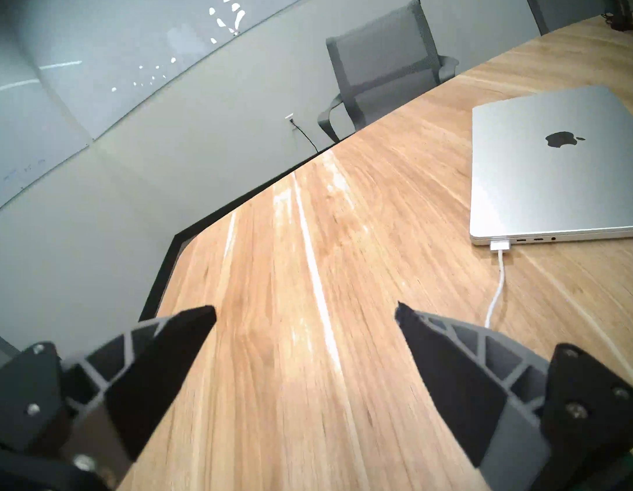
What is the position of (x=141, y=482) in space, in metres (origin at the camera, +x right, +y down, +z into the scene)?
(-0.185, 0.257, 0.245)

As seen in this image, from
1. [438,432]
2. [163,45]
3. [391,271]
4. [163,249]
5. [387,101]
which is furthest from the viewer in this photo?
[163,249]

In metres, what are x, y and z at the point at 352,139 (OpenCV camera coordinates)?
(0.083, -0.239, 0.629)

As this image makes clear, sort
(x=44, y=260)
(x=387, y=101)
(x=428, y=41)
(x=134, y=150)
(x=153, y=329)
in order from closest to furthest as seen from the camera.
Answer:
(x=153, y=329), (x=428, y=41), (x=387, y=101), (x=44, y=260), (x=134, y=150)

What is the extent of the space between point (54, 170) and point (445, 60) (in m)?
2.464

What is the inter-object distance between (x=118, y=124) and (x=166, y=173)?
56.1 centimetres

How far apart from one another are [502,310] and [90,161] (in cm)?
280.5

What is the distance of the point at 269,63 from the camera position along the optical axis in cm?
201.9

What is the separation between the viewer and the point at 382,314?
27.4cm

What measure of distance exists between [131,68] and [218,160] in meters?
0.985

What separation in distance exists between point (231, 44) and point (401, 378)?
95.52 inches

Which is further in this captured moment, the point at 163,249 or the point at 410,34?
the point at 163,249

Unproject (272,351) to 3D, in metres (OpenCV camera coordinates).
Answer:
(-0.047, 0.116, 0.303)

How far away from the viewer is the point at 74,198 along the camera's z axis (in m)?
1.764

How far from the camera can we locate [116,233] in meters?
2.056

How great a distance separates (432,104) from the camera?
56.8 centimetres

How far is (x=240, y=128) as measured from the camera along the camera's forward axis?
2259 millimetres

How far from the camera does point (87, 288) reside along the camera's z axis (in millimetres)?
1619

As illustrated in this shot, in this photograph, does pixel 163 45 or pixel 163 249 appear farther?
pixel 163 249

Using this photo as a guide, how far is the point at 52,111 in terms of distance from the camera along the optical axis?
1.758 metres

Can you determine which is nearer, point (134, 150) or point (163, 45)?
point (163, 45)

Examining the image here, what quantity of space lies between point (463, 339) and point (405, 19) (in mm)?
1391

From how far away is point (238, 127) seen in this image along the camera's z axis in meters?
2.251
